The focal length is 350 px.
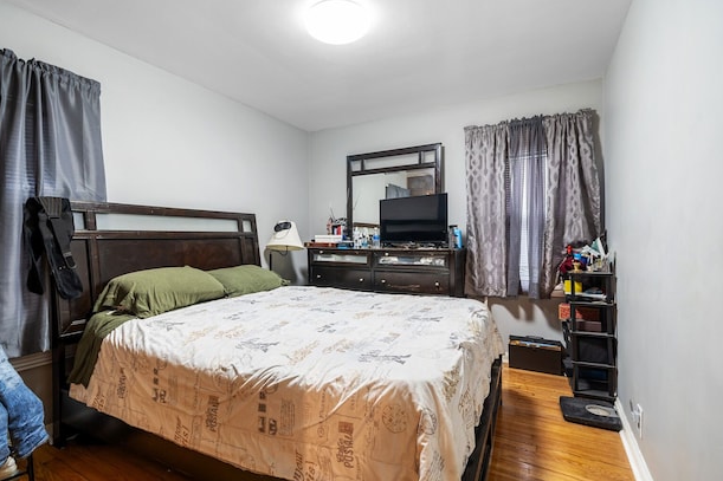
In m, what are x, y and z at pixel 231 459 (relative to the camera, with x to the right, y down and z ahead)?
(-0.50, 0.84, 1.32)

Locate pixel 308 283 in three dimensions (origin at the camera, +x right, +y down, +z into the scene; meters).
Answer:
(-0.67, 0.53, 4.31)

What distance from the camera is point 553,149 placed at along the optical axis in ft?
10.8

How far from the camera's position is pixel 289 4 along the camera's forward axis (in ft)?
6.85

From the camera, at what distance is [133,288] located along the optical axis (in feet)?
7.11

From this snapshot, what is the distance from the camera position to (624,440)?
6.99ft

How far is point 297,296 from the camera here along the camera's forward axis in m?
2.87

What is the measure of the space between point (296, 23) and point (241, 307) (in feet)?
6.39

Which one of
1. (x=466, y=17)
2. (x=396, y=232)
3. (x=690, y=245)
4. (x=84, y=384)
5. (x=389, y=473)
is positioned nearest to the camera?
(x=389, y=473)

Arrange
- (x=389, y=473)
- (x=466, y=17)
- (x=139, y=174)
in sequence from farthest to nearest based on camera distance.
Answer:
(x=139, y=174) > (x=466, y=17) > (x=389, y=473)

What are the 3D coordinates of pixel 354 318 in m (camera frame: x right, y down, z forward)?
(-0.05, 0.47, 2.10)

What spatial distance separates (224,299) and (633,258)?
2.77 m

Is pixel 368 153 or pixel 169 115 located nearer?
pixel 169 115

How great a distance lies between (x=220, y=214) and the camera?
132 inches

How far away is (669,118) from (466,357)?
1.32 metres

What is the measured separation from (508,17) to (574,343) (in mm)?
2398

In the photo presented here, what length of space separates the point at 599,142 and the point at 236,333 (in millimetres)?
3471

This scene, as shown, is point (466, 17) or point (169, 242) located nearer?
point (466, 17)

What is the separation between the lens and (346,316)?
2158 millimetres

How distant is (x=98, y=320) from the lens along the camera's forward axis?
6.66 ft

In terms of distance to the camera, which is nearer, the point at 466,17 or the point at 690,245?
the point at 690,245

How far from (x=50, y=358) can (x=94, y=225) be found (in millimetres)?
901

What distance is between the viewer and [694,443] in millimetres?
1192
